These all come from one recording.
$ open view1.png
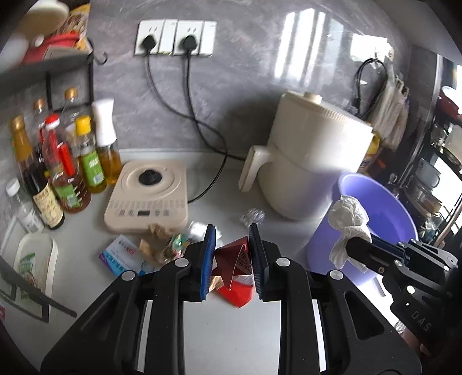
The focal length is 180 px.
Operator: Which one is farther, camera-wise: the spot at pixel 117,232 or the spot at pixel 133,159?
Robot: The spot at pixel 133,159.
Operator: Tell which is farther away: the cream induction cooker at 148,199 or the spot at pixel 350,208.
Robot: The cream induction cooker at 148,199.
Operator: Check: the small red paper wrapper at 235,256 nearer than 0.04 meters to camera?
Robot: No.
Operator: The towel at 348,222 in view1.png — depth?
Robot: 0.109 meters.
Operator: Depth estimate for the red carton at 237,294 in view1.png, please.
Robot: 0.222 meters.
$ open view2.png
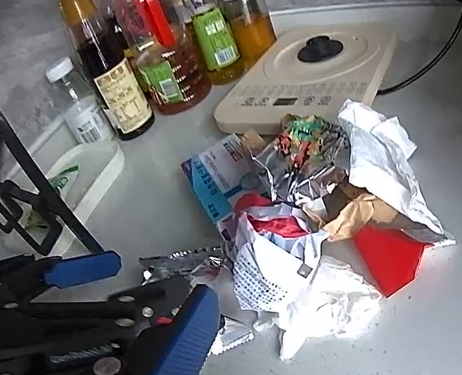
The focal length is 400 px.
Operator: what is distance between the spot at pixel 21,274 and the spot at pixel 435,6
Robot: 0.509 meters.
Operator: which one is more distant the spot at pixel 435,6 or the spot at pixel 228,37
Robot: The spot at pixel 228,37.
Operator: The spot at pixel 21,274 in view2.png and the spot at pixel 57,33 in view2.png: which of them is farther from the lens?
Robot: The spot at pixel 57,33 in view2.png.
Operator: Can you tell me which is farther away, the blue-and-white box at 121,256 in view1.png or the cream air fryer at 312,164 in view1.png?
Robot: The cream air fryer.
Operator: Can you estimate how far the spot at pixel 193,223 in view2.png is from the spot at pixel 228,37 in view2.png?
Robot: 0.280 meters.
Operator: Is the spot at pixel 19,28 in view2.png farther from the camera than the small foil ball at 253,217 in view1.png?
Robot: Yes.
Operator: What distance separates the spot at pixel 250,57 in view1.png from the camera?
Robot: 0.341 meters.
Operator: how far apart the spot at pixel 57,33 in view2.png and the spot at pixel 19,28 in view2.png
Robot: 0.065 meters.
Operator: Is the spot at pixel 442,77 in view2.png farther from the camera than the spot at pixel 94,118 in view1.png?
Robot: Yes.
